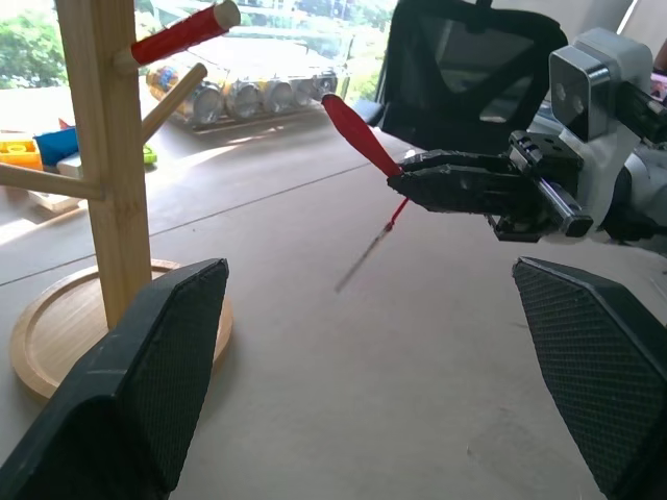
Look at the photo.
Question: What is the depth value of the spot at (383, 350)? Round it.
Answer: 30 centimetres.

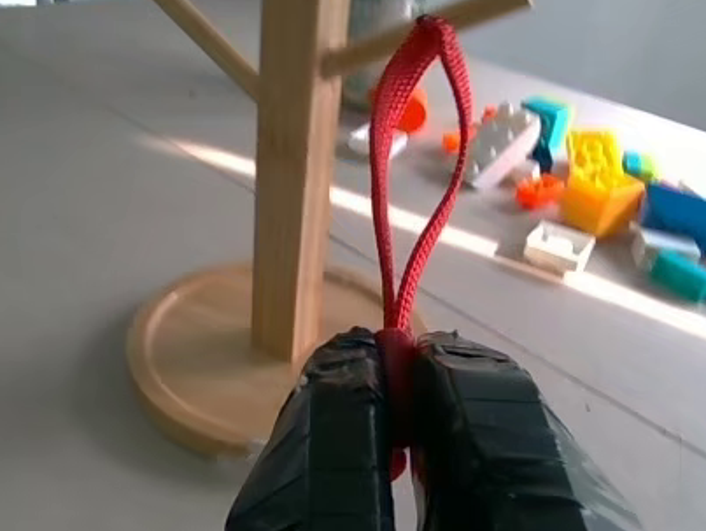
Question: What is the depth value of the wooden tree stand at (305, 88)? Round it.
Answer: 22 centimetres.

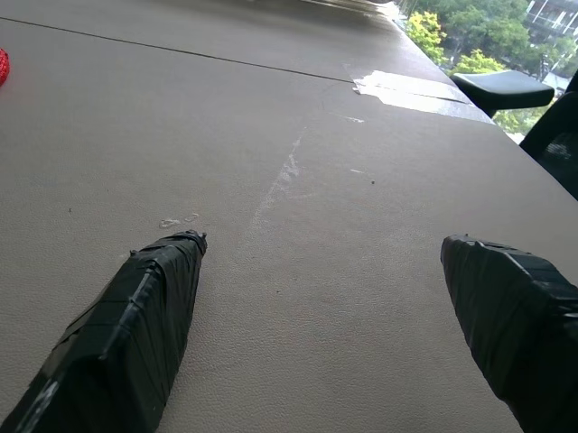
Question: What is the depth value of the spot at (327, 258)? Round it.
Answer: 14 centimetres.

